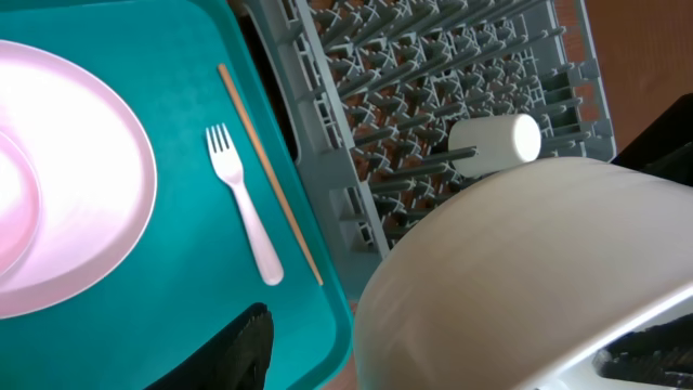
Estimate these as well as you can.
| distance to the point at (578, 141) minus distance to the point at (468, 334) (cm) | 50.7 |
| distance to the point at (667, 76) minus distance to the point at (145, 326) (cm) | 38.8 |
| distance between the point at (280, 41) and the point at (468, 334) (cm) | 29.4 |
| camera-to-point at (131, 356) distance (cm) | 28.3 |
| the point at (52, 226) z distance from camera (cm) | 25.7 |
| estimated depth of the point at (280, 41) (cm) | 30.4 |
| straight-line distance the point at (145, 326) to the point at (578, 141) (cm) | 65.4 |
